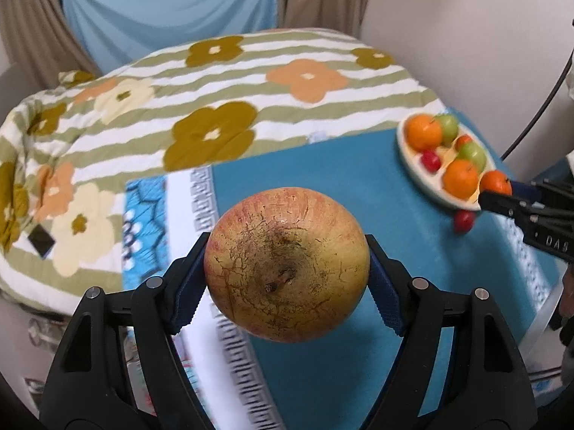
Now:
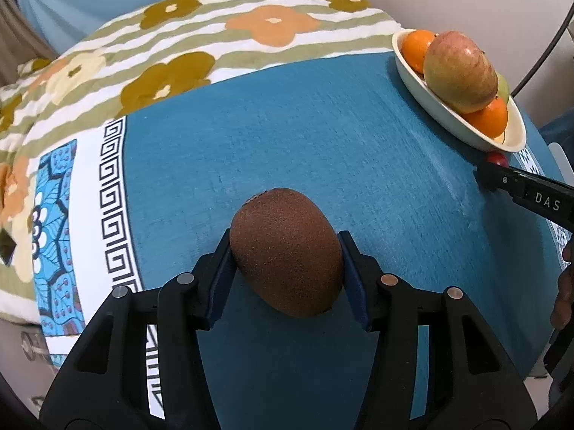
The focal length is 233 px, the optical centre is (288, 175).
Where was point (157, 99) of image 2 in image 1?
[208, 141]
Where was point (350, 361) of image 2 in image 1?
[351, 329]
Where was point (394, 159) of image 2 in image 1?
[387, 214]
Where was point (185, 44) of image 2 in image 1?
[231, 91]
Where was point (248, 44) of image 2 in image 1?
[286, 98]
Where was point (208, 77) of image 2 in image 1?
[252, 128]
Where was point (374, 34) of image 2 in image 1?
[394, 93]
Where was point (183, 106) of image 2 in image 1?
[255, 168]
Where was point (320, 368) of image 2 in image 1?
[334, 331]
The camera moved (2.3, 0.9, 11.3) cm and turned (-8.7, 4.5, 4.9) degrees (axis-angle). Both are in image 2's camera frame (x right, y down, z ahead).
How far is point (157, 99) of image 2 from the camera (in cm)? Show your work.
Match in image 1: (208, 141)
Lens distortion: too large to triangulate
Depth ≈ 43.7 cm
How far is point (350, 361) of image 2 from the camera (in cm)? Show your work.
Match in image 1: (351, 329)
Lens distortion: too large to triangulate
Depth ≈ 9.8 cm
